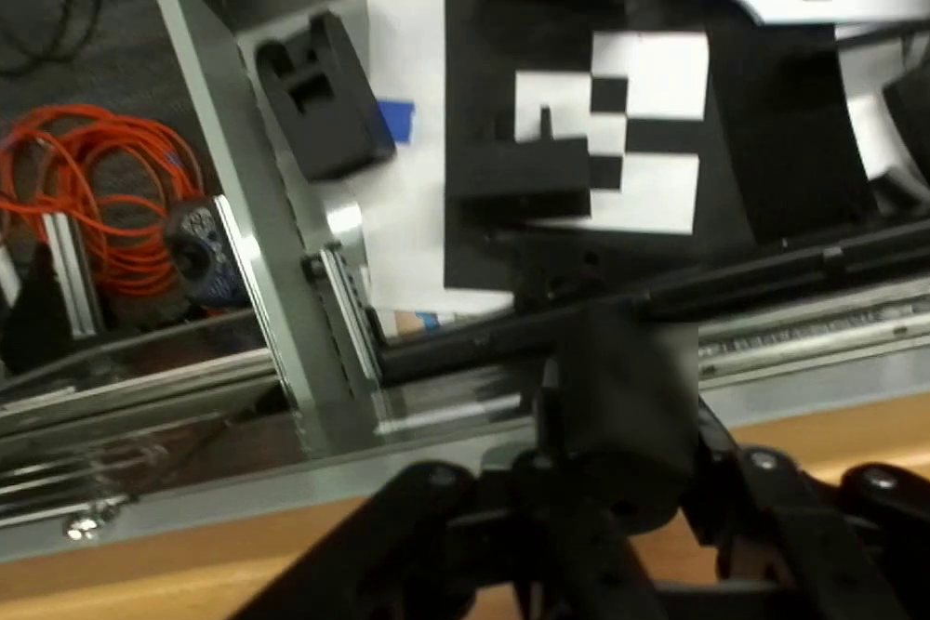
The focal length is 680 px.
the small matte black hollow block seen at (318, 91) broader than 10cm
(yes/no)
no
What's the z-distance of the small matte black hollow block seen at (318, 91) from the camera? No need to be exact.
37cm
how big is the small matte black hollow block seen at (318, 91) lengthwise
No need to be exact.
8cm
